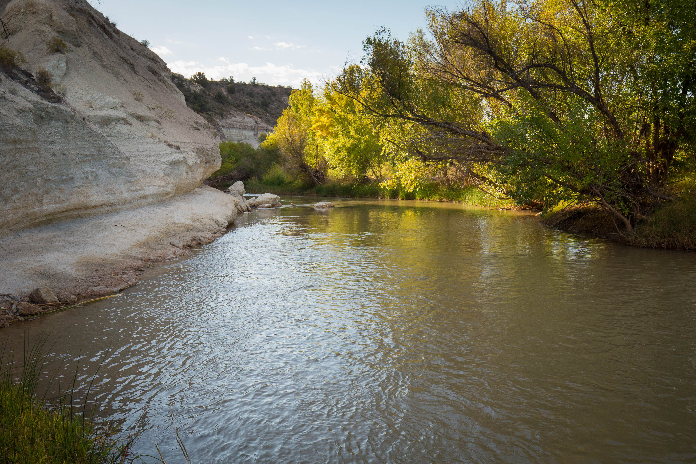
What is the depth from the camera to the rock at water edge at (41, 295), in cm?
597.7
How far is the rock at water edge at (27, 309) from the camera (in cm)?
573.0
